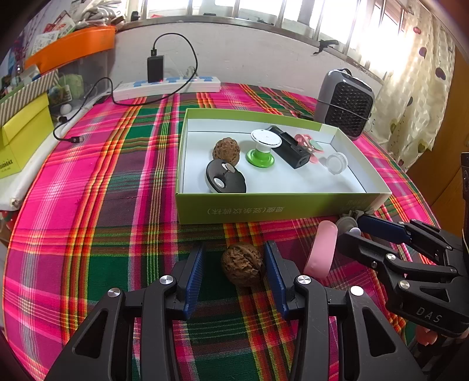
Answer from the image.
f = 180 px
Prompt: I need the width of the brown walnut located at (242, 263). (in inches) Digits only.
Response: 1

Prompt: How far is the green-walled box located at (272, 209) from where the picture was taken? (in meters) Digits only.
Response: 0.14

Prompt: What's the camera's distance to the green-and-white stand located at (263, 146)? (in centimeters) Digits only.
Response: 18

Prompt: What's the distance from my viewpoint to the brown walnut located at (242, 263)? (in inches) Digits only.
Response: 4

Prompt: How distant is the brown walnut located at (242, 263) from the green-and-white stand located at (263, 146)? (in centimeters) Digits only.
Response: 12

